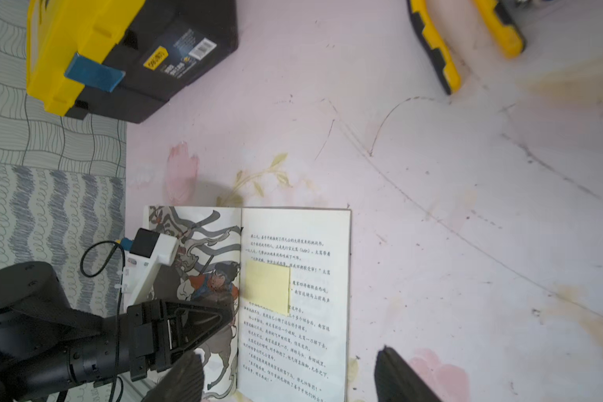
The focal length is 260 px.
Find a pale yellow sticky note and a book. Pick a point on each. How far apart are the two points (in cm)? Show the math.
Pale yellow sticky note: at (267, 278), depth ≈ 32.8 cm
Book: at (278, 357), depth ≈ 31.4 cm
Difference across the image ≈ 8.7 cm
Depth difference = 32.8 - 31.4 = 1.4 cm
Distance = √(difference across the image² + depth difference²) = √(8.7² + 1.4²) = 8.8 cm
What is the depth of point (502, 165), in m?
0.189
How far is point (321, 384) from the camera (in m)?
0.275
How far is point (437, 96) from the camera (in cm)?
21.6
